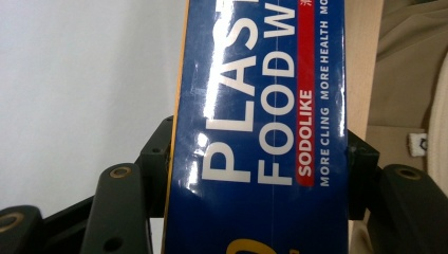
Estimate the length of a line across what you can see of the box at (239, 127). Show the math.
Physical span ~ 5.7 cm
Edges: (174, 127), (346, 127)
Apparent span = 346 - 174 = 172 px
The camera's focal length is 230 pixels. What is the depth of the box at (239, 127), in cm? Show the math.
Depth = focal length * physical span / apparent span = 230 * 5.7 / 172 = 7.6 cm
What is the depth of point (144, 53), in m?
0.178
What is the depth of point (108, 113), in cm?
17.0
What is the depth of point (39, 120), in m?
0.167
